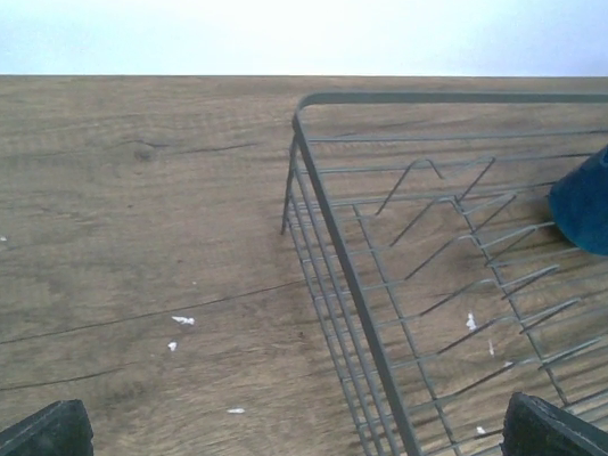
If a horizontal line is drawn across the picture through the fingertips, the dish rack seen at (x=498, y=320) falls above it.
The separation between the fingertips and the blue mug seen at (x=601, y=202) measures 15.7 inches.
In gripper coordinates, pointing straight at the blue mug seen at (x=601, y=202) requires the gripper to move down.
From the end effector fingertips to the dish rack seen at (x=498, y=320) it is 12.8 inches.
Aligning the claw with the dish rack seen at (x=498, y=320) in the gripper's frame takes 6.7 inches to the right and 5.1 inches down.
